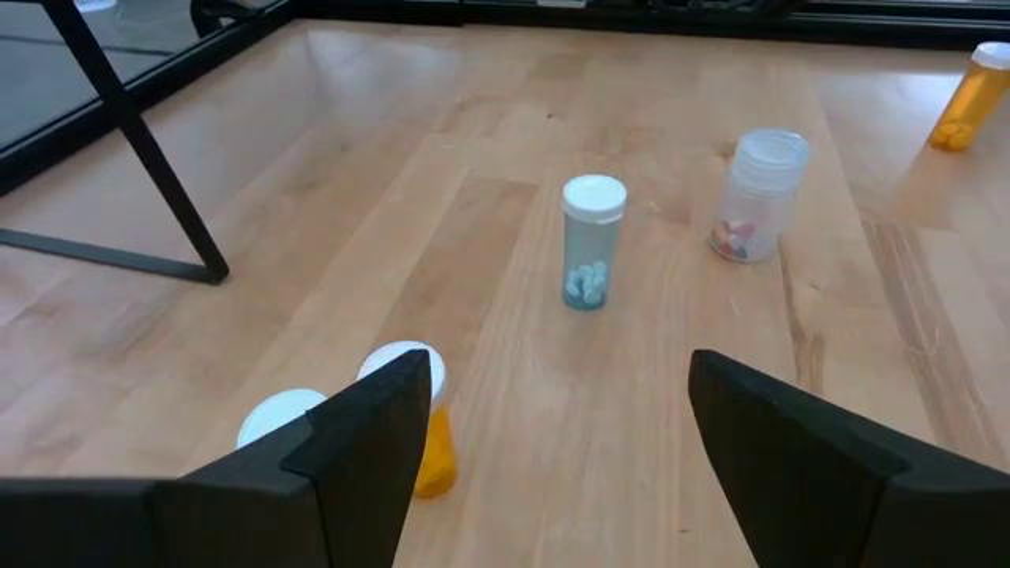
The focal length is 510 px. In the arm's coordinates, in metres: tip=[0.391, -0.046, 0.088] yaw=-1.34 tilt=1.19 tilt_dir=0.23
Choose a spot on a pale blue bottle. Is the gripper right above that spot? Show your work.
Pale blue bottle: pixel (592, 239)
Where the gripper would land: (539, 550)
Offset right in the picture ≈ 0.024 m
Offset up in the picture ≈ 0.105 m
Picture right, in the arm's axes = (cos(yaw), sin(yaw)) = (cos(-1.34), sin(-1.34)) = (0.229, -0.973)
Picture up, in the arm's axes = (-sin(yaw), cos(yaw)) = (0.973, 0.229)
Move = offset right * picture right + offset up * picture up = 0.024 * (0.229, -0.973) + 0.105 * (0.973, 0.229) = (0.108, 0.001) m
New position = tip + move = (0.391, -0.046) + (0.108, 0.001) = (0.499, -0.045) m
Length of the move = sqrt(0.108^2 + 0.001^2) = 0.108 m
Lined up (within 0.02 m)? 0.108 >= 0.02, so no
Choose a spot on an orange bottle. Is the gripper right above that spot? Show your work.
Orange bottle: pixel (965, 95)
Where the gripper would land: (539, 550)
Offset right in the picture ≈ 0.273 m
Offset up in the picture ≈ 0.246 m
Picture right, in the arm's axes = (cos(yaw), sin(yaw)) = (cos(-1.34), sin(-1.34)) = (0.229, -0.973)
Picture up, in the arm's axes = (-sin(yaw), cos(yaw)) = (0.973, 0.229)
Move = offset right * picture right + offset up * picture up = 0.273 * (0.229, -0.973) + 0.246 * (0.973, 0.229) = (0.302, -0.209) m
New position = tip + move = (0.391, -0.046) + (0.302, -0.209) = (0.693, -0.255) m
Length of the move = sqrt(0.302^2 + (-0.209)^2) = 0.367 m
Lined up (within 0.02 m)? 0.367 >= 0.02, so no
